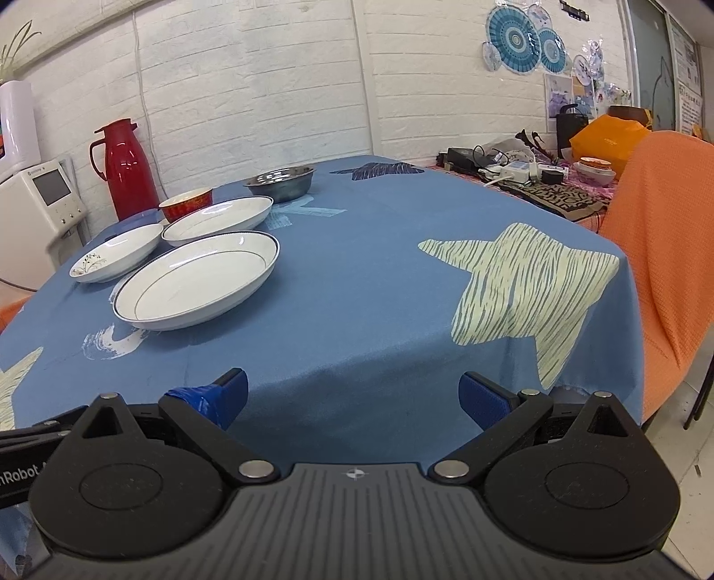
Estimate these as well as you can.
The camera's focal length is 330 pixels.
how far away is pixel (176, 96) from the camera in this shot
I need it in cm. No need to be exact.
Close to 74 centimetres.
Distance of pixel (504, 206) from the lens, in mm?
421 millimetres from the camera.
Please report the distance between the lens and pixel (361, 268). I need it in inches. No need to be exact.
I'd say 12 inches.
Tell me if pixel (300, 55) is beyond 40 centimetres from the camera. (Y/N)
Y
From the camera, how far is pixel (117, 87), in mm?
About 651 millimetres.
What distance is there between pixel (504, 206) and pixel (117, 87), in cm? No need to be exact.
roughly 107 centimetres
